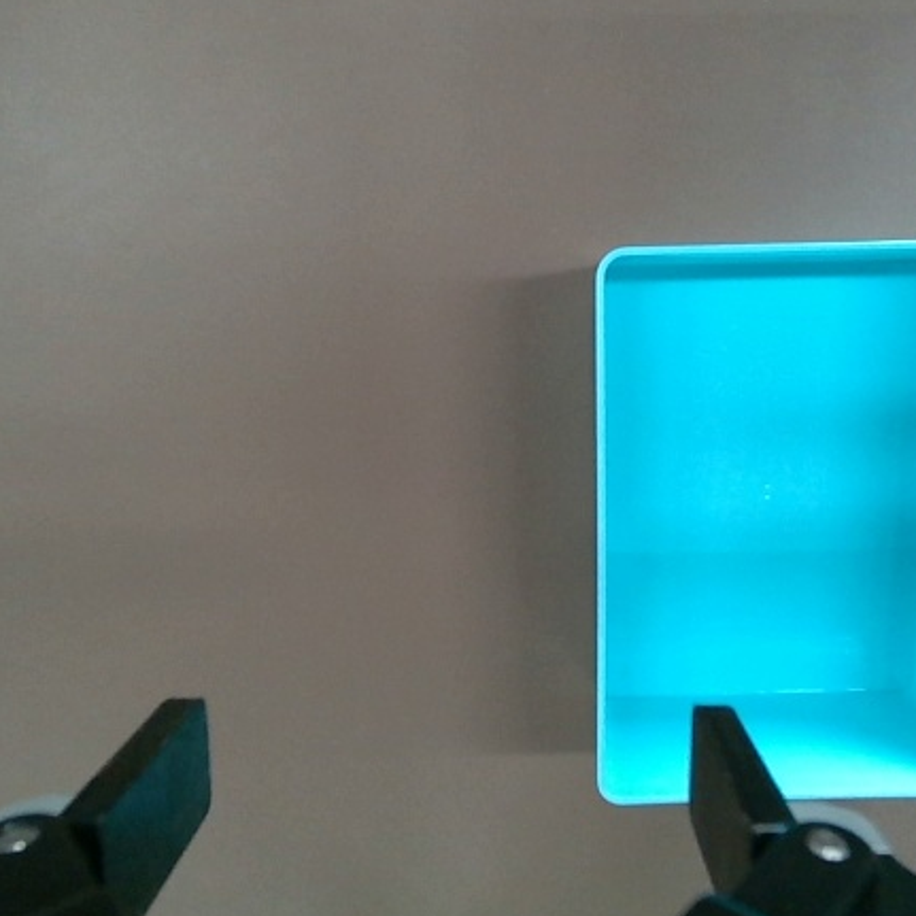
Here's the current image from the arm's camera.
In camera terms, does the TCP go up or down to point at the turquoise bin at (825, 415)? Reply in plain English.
To point straight at the turquoise bin, the robot's hand shifts in its camera picture up.
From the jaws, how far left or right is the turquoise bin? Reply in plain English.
Seen from the wrist camera, the turquoise bin is offset from the fingertips by 21.8 centimeters to the right.
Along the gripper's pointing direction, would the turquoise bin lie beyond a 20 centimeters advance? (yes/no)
yes
